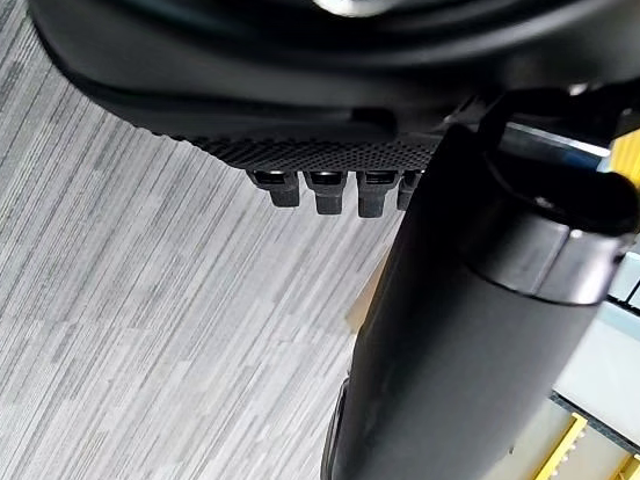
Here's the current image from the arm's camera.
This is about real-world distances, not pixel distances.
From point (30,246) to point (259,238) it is 0.39 m.
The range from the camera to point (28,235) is 0.55 m.
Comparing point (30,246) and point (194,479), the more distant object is point (194,479).
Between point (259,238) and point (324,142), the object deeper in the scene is point (259,238).
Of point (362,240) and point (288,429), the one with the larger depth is point (288,429).
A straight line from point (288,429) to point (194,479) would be 0.37 m long.
